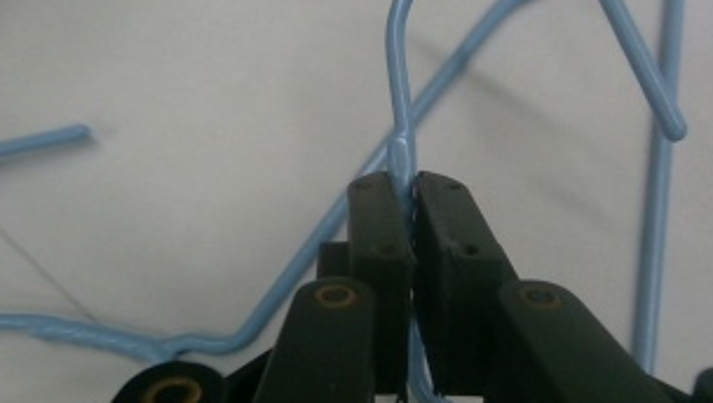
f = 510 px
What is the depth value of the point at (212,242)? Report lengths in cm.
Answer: around 14.0 cm
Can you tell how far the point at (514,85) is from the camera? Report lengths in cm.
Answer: around 14.8 cm
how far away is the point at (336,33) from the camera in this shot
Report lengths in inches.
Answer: around 6.1 in
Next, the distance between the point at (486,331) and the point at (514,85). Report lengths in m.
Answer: around 0.097 m
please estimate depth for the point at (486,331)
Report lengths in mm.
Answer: around 72 mm
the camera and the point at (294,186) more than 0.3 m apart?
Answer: nope
